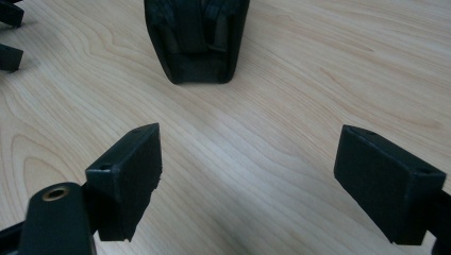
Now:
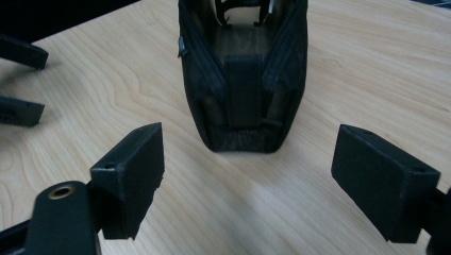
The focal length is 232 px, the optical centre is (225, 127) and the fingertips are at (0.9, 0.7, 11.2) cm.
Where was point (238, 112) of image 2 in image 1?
[187, 37]
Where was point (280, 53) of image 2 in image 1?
out of view
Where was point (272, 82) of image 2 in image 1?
[214, 11]
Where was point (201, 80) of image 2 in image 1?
[157, 10]
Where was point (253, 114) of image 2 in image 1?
[199, 37]
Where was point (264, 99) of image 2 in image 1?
[205, 22]
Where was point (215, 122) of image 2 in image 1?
[171, 50]
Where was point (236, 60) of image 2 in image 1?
out of view
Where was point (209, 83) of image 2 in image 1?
[163, 13]
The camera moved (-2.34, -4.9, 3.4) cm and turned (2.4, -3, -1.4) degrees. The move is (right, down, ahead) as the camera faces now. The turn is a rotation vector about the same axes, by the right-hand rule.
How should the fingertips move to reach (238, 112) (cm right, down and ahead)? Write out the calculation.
Same point in image 1: (187, 37)
Lens distortion: small
Corrected for the turn = (187, 37) rotated by (-2.4, 3, 1.4) degrees = (202, 48)
Shift in y = 48 - 112 = -64 px
Pixels from centre = 48 - 127 = -79 px
Depth = (focal length * move down - pixels from centre * move ahead) / shift = (232 * (-4.9) - (-79) * 3.4) / (-64) = (-1136.8 - (-268.6)) / (-64) = -868.2 / (-64) = 13.6 cm
Right of the camera = (x - centre x) * depth / focal length = (238 - 225) * 13.6 / 232 = 0.8 cm
Down from the camera = (y - centre y) * depth / focal length = (112 - 127) * 13.6 / 232 = -0.9 cm
Offset = (right, down, depth) - fingertips = (0.8, -0.9, 13.6) - (0.9, 0.7, 11.2) = (-0.1, -1.6, 2.4) cm
Between the fingers? no
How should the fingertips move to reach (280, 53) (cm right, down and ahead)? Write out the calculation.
Same point in image 1: out of view, so can't triangulate
Depth by eye ≈ 13.0 cm
Right of the camera = (x - centre x) * depth / focal length = (280 - 225) * 13.0 / 232 = 3.1 cm
Down from the camera = (y - centre y) * depth / focal length = (53 - 127) * 13.0 / 232 = -4.1 cm
Offset = (right, down, depth) - fingertips = (3.1, -4.1, 13.0) - (0.9, 0.7, 11.2) = (2.2, -4.8, 1.8) cm
Between the fingers? no
